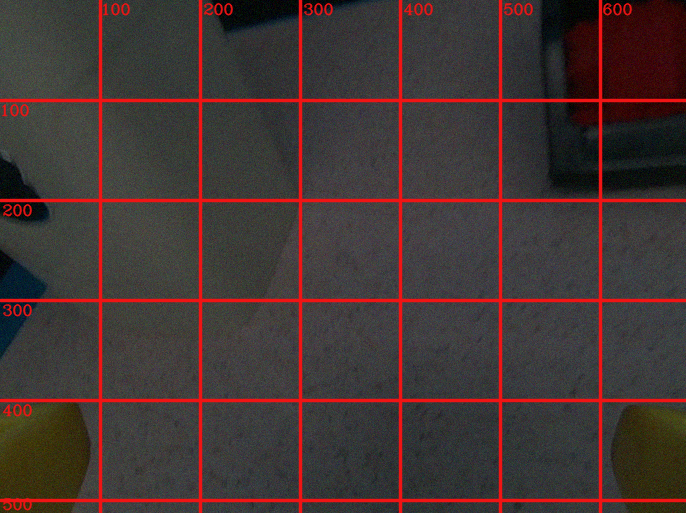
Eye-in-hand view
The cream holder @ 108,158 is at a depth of 0.202 meters.
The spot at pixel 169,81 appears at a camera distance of 0.223 meters.
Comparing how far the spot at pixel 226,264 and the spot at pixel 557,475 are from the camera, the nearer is the spot at pixel 557,475.
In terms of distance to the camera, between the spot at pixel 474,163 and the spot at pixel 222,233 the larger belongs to the spot at pixel 474,163.
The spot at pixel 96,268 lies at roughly 0.256 meters from the camera.
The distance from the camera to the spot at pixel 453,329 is 0.246 meters.
